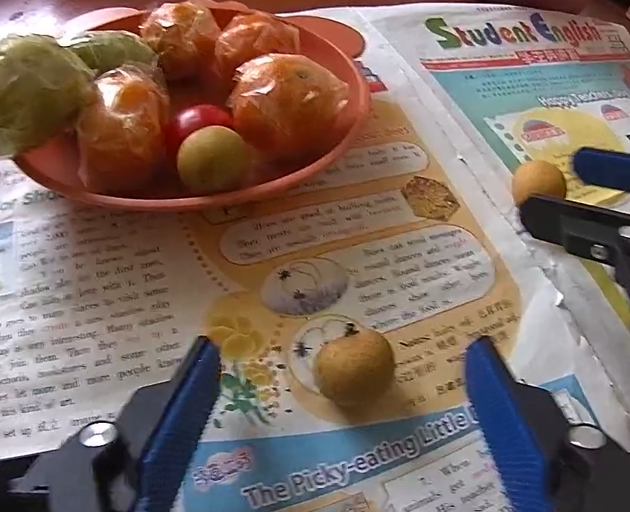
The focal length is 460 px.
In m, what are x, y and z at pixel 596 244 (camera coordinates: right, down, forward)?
(0.095, -0.003, 0.135)

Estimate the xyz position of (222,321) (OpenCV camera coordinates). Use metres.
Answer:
(-0.030, 0.021, 0.147)

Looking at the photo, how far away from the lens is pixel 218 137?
14.3 cm

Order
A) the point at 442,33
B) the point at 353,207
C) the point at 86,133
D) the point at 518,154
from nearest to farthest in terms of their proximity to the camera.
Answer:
the point at 86,133 < the point at 353,207 < the point at 518,154 < the point at 442,33

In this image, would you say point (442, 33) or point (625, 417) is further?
point (442, 33)

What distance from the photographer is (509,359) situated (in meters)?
0.149

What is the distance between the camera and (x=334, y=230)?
17.1 centimetres

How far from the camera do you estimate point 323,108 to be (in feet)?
0.518

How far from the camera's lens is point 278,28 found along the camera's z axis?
17.9cm

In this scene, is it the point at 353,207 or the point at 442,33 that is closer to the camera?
the point at 353,207

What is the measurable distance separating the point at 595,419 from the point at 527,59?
0.245 meters

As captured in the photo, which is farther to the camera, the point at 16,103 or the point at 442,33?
the point at 442,33

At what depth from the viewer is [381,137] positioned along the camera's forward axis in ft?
0.674

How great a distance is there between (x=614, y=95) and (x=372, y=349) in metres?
0.287

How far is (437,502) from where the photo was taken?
0.120 metres

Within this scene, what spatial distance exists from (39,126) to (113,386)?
0.089m

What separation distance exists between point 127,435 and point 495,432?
7.5 centimetres

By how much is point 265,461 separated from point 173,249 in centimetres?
8.0

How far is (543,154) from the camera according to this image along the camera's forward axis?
218 mm

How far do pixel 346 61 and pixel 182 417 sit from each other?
16.5cm

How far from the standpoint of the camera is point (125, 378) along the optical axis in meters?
0.132

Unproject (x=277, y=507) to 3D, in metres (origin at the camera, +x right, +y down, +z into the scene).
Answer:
(-0.012, 0.072, 0.117)

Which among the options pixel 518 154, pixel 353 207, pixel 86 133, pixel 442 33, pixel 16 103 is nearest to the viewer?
pixel 16 103
